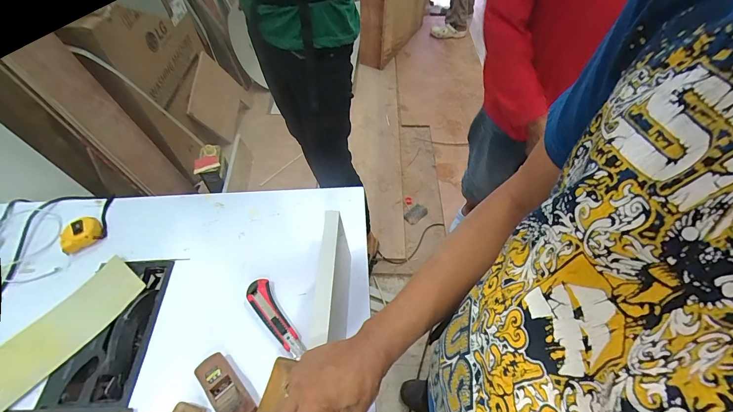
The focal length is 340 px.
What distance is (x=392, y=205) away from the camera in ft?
5.82

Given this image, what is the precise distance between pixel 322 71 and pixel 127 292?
0.66m

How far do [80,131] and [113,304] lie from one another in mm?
809

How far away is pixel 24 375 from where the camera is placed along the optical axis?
542 millimetres

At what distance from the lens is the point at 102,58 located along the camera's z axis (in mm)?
1164

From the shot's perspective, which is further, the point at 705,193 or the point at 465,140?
the point at 465,140

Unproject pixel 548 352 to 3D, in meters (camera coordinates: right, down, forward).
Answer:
(0.116, 0.094, 0.217)

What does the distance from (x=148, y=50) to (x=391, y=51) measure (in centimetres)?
153.7

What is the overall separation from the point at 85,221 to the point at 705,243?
2.883 ft

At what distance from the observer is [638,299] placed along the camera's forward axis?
181 mm

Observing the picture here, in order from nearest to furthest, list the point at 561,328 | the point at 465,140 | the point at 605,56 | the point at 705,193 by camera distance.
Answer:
the point at 705,193, the point at 561,328, the point at 605,56, the point at 465,140

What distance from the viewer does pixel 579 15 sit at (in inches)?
24.57

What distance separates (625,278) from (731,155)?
0.252ft

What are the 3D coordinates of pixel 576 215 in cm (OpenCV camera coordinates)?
(13.3, 0.6, 21.7)

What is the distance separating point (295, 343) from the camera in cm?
56.2

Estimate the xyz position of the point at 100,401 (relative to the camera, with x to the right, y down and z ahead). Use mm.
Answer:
(-405, 298, 519)

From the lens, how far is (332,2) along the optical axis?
791 millimetres

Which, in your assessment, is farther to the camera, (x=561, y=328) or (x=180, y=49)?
(x=180, y=49)

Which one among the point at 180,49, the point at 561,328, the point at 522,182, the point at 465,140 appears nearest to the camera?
the point at 561,328

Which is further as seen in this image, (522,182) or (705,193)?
(522,182)

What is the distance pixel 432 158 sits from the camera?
196.3 centimetres

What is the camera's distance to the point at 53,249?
0.68m

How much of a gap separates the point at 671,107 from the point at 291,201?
2.181ft
